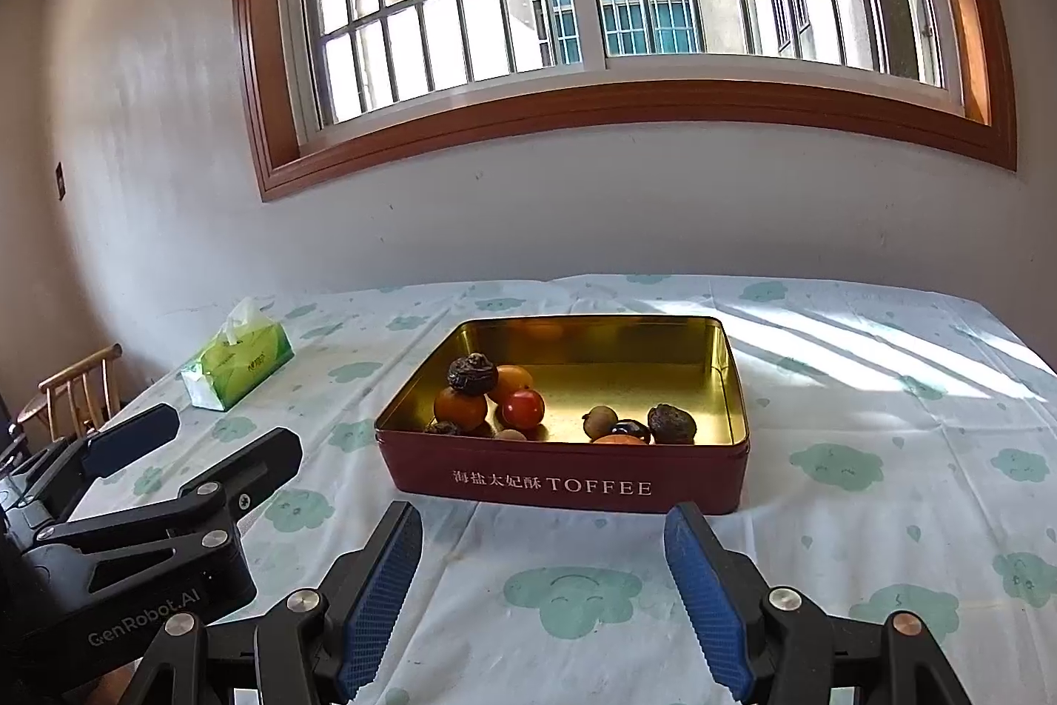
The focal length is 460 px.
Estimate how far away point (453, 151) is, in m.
0.70
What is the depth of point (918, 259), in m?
0.54
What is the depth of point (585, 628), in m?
0.20
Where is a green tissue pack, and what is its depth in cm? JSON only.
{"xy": [250, 344], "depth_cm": 47.7}
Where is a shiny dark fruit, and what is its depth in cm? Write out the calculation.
Pixel: (472, 374)
Edges: (447, 374), (497, 374)
Apparent span = 497 - 447 = 50 px
Physical span ≈ 3.7 cm
Distance from the camera = focal length * physical span / apparent span = 460 * 3.7 / 50 = 34.0 cm
